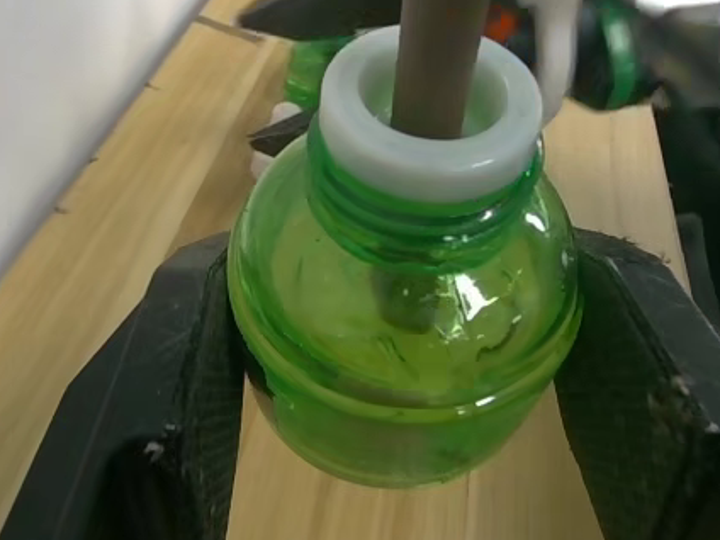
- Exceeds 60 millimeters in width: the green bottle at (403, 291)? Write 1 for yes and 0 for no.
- 0
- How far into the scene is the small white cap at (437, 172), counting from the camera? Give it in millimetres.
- 60 millimeters
